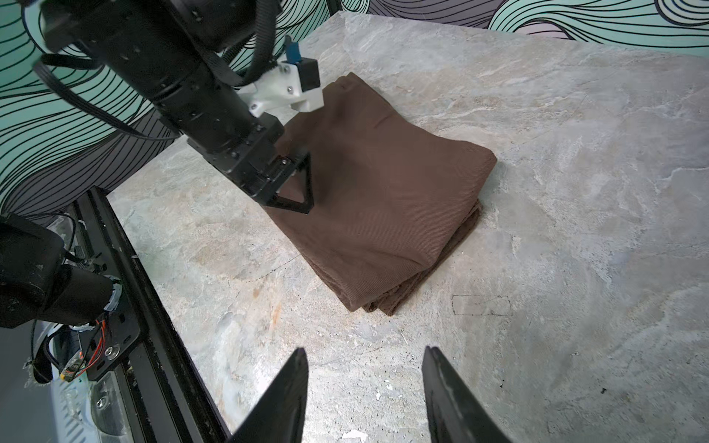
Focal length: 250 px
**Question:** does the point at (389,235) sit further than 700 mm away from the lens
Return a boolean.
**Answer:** false

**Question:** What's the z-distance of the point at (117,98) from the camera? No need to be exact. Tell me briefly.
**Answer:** Around 496 mm.

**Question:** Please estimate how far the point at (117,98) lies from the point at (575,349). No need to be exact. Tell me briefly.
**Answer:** Looks like 804 mm.

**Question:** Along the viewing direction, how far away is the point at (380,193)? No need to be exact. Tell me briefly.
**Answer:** 321 mm from the camera.

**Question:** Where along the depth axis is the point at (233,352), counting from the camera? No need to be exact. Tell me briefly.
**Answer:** Looks like 283 mm.

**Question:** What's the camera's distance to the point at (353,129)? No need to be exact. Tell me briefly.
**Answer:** Approximately 392 mm.

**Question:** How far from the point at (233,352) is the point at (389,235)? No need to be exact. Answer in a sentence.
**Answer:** It comes to 218 mm.

